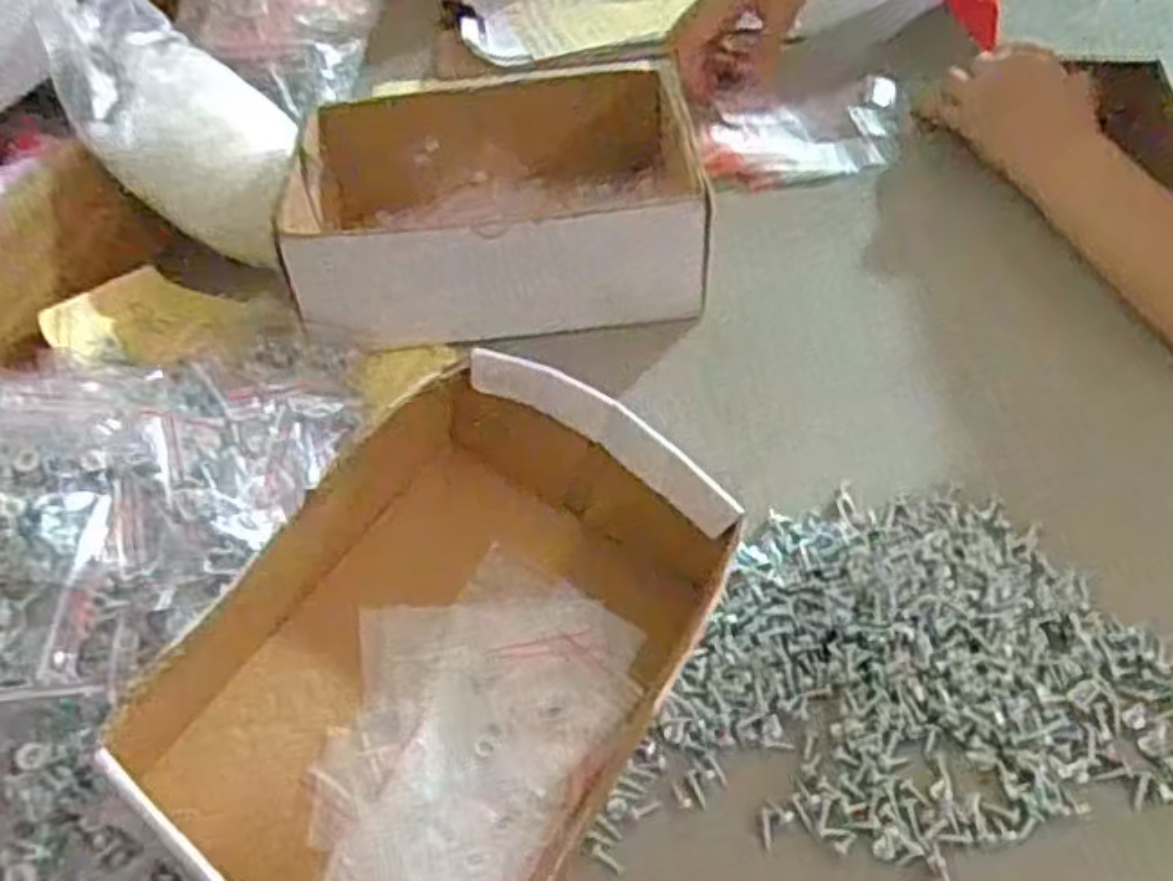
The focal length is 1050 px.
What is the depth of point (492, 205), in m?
0.643
